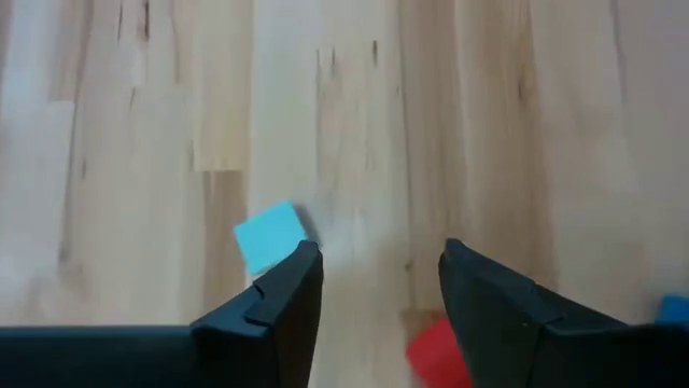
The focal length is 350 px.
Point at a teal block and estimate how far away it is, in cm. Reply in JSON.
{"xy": [269, 237], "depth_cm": 19.4}
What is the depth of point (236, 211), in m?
0.22
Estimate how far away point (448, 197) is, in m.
0.20
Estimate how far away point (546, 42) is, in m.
0.20
